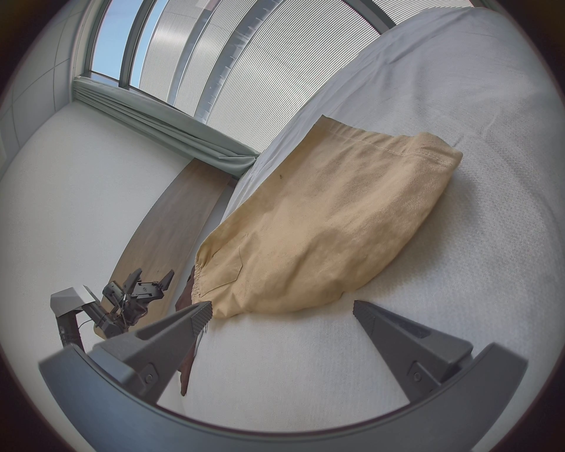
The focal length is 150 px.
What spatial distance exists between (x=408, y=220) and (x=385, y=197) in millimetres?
18

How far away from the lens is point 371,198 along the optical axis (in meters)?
0.085

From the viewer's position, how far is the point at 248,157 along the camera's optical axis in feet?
3.725

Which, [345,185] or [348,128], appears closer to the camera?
[345,185]

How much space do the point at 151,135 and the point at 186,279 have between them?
1.250 meters

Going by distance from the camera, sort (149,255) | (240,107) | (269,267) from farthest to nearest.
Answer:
(240,107)
(149,255)
(269,267)

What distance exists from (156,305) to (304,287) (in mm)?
976

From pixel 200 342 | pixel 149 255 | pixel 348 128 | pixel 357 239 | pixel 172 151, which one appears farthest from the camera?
pixel 172 151

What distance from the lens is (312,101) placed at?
0.621 meters

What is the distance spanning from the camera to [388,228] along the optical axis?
73 mm

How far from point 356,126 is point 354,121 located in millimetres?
24

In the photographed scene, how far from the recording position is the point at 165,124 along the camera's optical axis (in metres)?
0.880

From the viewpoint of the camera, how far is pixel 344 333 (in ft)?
0.271

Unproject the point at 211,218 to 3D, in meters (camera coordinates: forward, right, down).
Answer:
(1.067, -0.514, -0.063)

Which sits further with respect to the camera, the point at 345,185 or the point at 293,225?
the point at 293,225

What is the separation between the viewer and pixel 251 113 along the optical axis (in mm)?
949

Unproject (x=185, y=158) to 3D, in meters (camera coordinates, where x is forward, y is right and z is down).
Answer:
(1.147, -0.846, -0.608)

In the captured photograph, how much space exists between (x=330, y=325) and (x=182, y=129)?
1.421 metres

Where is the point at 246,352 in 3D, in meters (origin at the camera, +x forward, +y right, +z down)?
(0.156, -0.043, 0.157)

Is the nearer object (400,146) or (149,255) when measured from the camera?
(400,146)

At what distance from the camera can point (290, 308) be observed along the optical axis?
12.5cm

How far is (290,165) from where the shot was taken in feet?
0.892

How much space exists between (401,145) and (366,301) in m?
0.114
